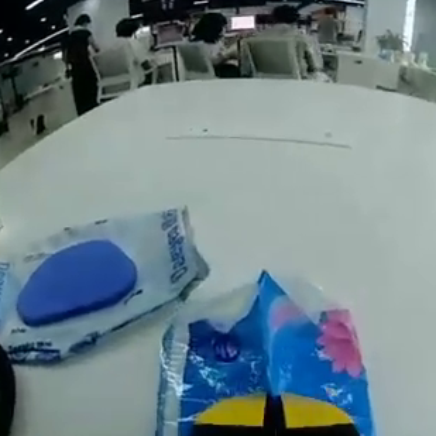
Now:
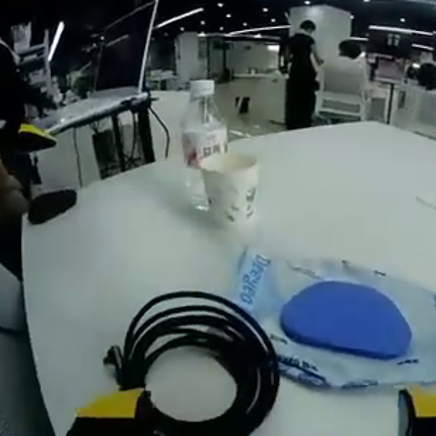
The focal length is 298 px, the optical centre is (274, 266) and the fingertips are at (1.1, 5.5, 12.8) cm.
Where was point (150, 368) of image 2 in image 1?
out of view
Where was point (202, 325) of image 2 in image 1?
out of view
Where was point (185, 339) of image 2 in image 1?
out of view
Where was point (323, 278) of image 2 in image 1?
[50, 253]
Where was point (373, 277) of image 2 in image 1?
[95, 229]
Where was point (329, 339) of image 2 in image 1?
[59, 309]
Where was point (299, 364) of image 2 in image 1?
[35, 346]
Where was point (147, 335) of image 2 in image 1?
out of view
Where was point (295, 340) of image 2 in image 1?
[32, 325]
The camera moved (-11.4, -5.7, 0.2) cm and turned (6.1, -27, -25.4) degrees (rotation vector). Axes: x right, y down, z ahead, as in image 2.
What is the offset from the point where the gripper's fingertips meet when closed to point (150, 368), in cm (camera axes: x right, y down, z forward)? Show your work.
In image 1: out of view, so can't triangulate
Estimated depth ≈ 20.9 cm
Right of the camera ≈ -9.7 cm
Down from the camera ≈ 7.9 cm
Offset = (right, down, depth) - fingertips = (-9.7, 7.9, 20.9) - (1.1, 5.5, 12.8) = (-10.8, 2.4, 8.1) cm
Between the fingers? no
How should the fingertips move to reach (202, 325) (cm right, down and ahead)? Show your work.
In image 1: out of view, so can't triangulate
Estimated depth ≈ 22.3 cm
Right of the camera ≈ -5.6 cm
Down from the camera ≈ 4.6 cm
Offset = (right, down, depth) - fingertips = (-5.6, 4.6, 22.3) - (1.1, 5.5, 12.8) = (-6.7, -0.9, 9.5) cm
Between the fingers? no
